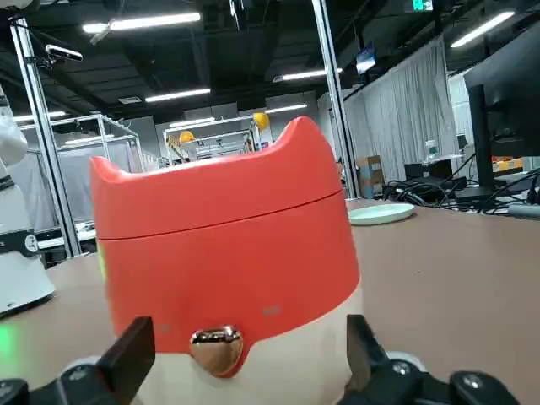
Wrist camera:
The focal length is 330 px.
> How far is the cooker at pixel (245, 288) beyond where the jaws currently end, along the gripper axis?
0.6 cm.
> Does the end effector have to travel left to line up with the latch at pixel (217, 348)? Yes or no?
Yes.
